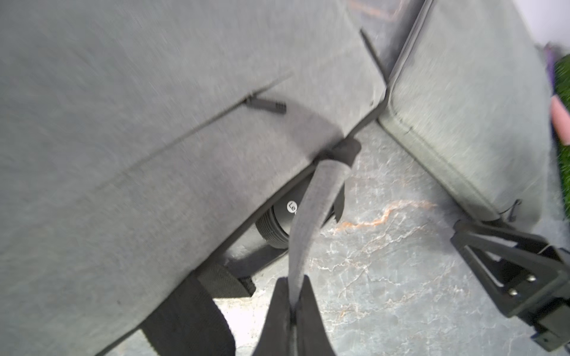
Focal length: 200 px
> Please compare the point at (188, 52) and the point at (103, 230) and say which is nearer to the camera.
The point at (103, 230).
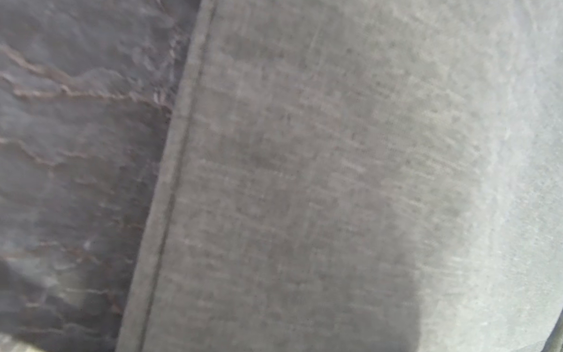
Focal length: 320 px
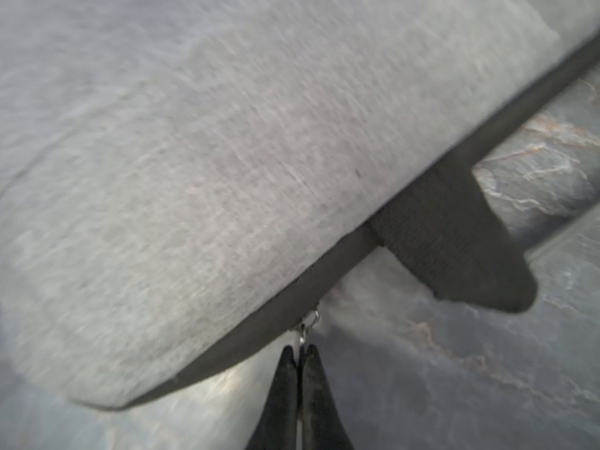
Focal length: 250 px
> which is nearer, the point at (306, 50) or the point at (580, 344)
The point at (306, 50).
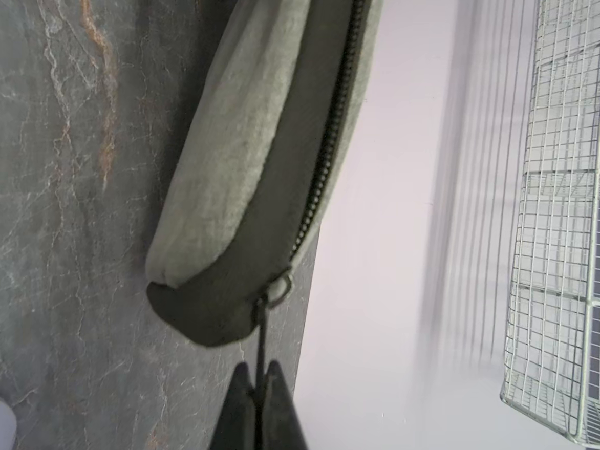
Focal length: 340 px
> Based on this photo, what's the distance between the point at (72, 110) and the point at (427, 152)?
50.9 centimetres.
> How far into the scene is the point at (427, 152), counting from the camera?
57.3 centimetres.
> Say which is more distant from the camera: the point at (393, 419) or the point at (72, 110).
The point at (393, 419).
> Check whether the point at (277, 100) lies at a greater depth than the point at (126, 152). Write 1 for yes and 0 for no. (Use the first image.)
1
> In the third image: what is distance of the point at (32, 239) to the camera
6.1 centimetres.
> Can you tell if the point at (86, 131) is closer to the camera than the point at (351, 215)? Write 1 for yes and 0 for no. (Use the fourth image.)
1
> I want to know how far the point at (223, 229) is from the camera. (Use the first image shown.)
13.6 centimetres.
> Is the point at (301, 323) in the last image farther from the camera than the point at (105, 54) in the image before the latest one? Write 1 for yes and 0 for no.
1
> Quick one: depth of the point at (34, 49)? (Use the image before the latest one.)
6.7 centimetres.
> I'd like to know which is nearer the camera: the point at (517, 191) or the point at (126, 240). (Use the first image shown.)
The point at (126, 240).
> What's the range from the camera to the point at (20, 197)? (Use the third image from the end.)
6.9 centimetres.
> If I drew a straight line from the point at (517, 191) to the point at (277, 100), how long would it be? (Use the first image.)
34.4 centimetres.
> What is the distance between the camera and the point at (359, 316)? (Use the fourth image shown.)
55.7 centimetres.
